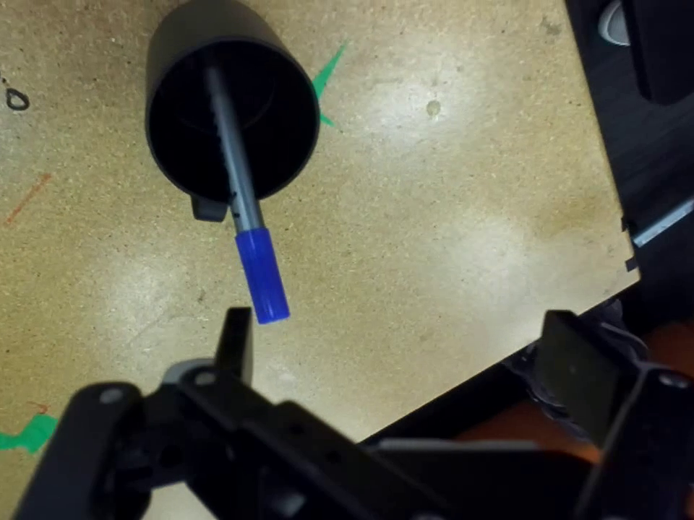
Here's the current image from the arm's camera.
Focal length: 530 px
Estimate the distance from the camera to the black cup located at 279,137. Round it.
Approximately 29 cm.
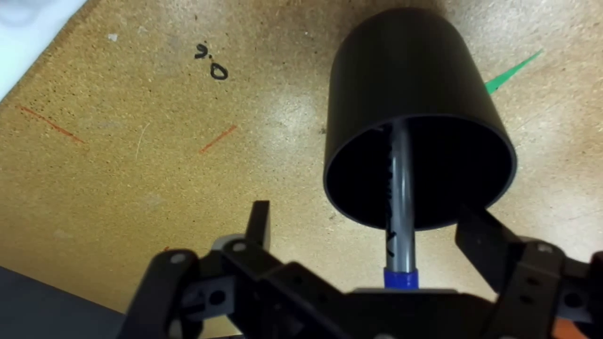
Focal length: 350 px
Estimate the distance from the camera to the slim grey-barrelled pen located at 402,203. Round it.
Approximately 17 cm.
